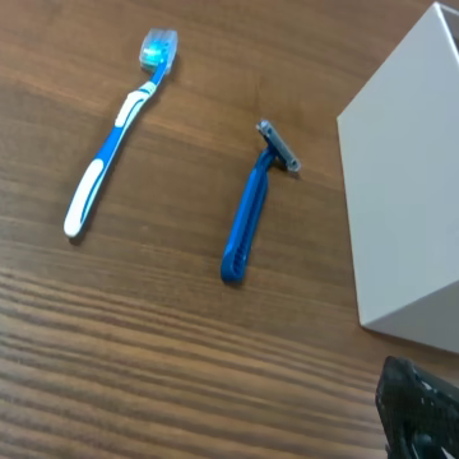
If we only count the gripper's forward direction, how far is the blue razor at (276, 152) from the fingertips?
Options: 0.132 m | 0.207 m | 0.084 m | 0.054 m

0.207 m

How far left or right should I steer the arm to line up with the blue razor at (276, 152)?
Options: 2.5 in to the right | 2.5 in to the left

2.5 in to the right

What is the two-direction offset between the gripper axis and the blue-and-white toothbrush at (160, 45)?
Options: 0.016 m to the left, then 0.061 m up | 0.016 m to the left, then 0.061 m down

0.016 m to the left, then 0.061 m up

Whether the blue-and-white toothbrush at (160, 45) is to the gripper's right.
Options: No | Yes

No

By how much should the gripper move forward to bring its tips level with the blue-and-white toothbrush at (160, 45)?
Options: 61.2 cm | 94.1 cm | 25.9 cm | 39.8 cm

25.9 cm

